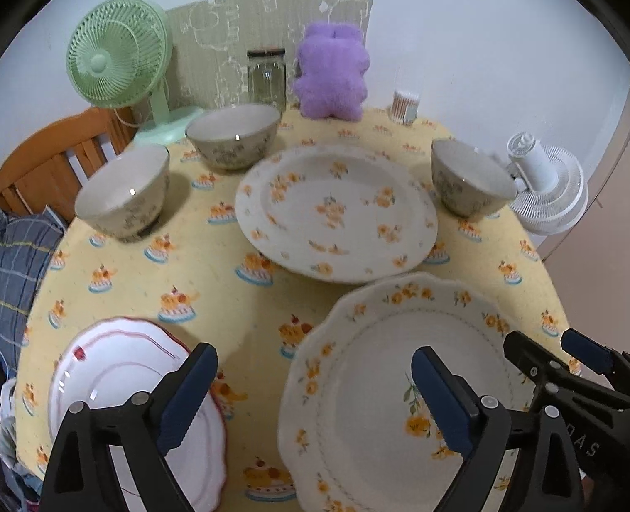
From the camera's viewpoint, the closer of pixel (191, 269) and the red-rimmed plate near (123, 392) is the red-rimmed plate near (123, 392).
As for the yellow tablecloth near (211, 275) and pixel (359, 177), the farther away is pixel (359, 177).
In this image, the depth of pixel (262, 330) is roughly 195 millimeters.
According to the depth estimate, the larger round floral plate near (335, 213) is 274 millimeters from the camera.
